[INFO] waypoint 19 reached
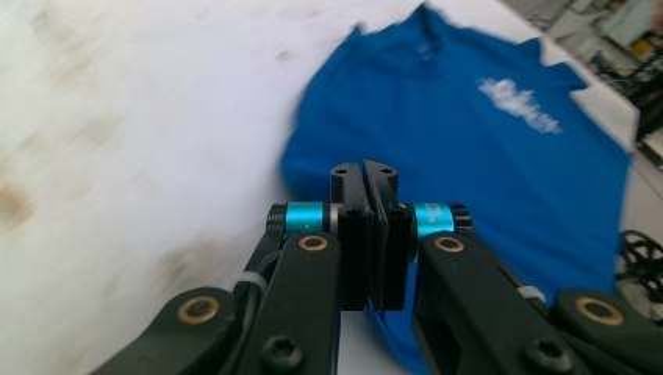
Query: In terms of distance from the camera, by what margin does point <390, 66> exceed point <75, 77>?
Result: Roughly 4.4 inches.
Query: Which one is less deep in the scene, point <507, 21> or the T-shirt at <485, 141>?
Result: The T-shirt at <485, 141>, by the look of it.
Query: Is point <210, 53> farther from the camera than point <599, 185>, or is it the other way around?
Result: Point <599, 185> is farther.
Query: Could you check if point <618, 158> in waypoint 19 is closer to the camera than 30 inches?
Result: Yes
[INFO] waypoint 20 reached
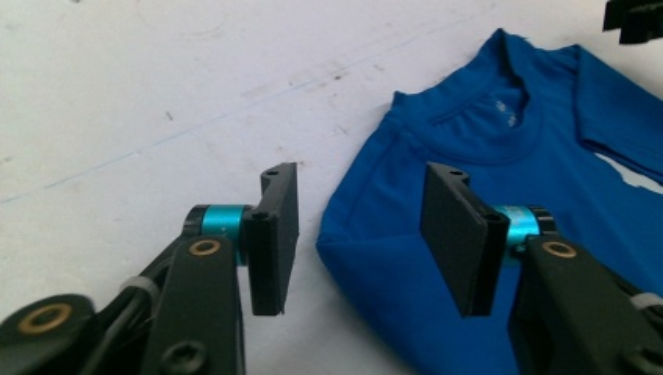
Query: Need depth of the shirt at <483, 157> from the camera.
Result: About 7.2 inches.
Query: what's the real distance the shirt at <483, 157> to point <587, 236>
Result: I'd say 2.6 inches.
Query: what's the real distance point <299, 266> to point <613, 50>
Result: Around 15.0 inches.
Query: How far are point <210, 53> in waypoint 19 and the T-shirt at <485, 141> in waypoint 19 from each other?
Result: roughly 8.3 inches
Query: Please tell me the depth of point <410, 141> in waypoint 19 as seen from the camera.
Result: Roughly 8.9 inches from the viewpoint.
